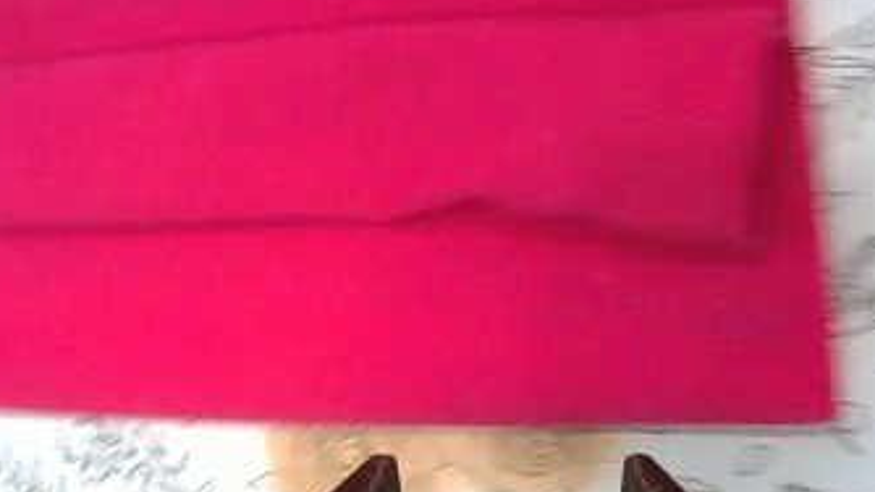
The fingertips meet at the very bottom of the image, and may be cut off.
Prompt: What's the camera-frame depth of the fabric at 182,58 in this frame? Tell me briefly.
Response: 217 mm or so.

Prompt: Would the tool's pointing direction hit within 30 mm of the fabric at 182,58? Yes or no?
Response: no

